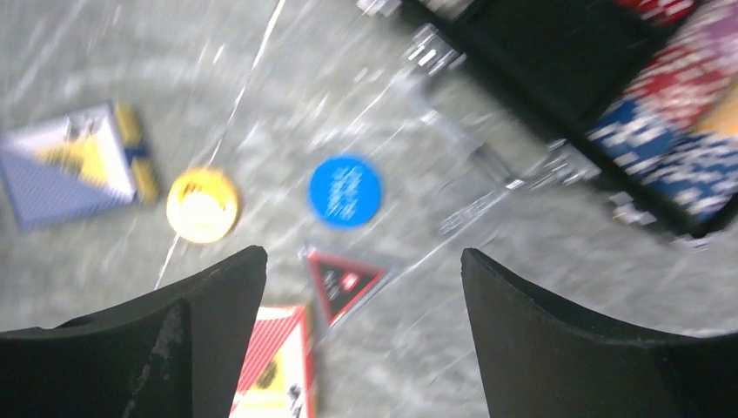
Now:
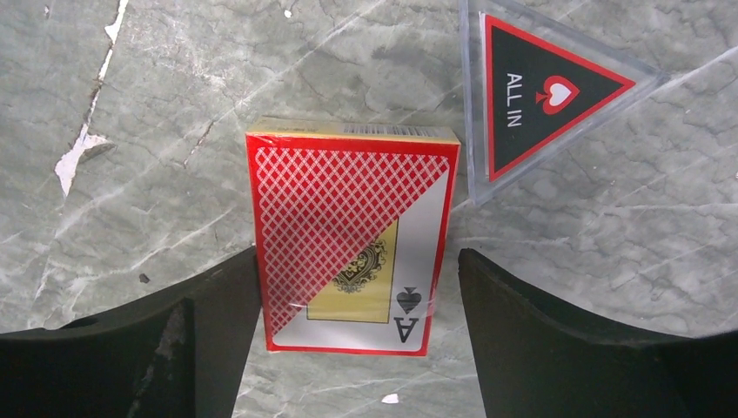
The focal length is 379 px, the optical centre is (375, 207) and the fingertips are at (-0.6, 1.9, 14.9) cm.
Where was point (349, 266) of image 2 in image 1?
[260, 376]
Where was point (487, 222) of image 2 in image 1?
[340, 347]
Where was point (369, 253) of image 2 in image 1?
[268, 369]
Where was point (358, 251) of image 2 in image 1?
[263, 367]
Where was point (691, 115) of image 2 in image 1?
[427, 281]
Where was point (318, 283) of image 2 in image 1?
[247, 384]
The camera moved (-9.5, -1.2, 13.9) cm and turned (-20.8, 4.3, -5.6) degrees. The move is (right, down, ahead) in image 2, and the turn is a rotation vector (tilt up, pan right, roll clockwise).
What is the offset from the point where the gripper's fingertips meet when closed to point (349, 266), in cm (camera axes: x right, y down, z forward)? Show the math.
Match in image 1: (260, 376)
Lens distortion: small
With the camera's turn undone = (260, 376) rotated by (20.8, -4.3, 5.6) degrees = (230, 218)
Disparity in x = 230 - 349 = -119 px
Pixels from centre = 230 - 375 = -145 px
Depth = (focal length * move right - pixels from centre * move ahead) / disparity = (379 * (-9.5) - (-145) * 13.9) / (-119) = (-3600.5 - (-2015.5)) / (-119) = -1585 / (-119) = 13.3 cm
Right of the camera = (x - centre x) * depth / focal length = (349 - 375) * 13.3 / 379 = -0.9 cm
Down from the camera = (y - centre y) * depth / focal length = (266 - 207) * 13.3 / 379 = 2.1 cm
Offset = (right, down, depth) - fingertips = (-0.9, 2.1, 13.3) - (-0.6, 1.9, 14.9) = (-0.3, 0.2, -1.6) cm
Between the fingers? maybe
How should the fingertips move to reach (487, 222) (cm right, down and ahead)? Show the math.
Match in image 1: (340, 347)
Lens distortion: small
With the camera's turn undone = (340, 347) rotated by (20.8, -4.3, 5.6) degrees = (308, 199)
Disparity in x = 308 - 487 = -179 px
Pixels from centre = 308 - 375 = -67 px
Depth = (focal length * move right - pixels from centre * move ahead) / disparity = (379 * (-9.5) - (-67) * 13.9) / (-179) = (-3600.5 - (-931.3)) / (-179) = -2669.2 / (-179) = 14.9 cm
Right of the camera = (x - centre x) * depth / focal length = (487 - 375) * 14.9 / 379 = 4.4 cm
Down from the camera = (y - centre y) * depth / focal length = (222 - 207) * 14.9 / 379 = 0.6 cm
Offset = (right, down, depth) - fingertips = (4.4, 0.6, 14.9) - (-0.6, 1.9, 14.9) = (5.0, -1.3, 0.0) cm
Between the fingers? maybe
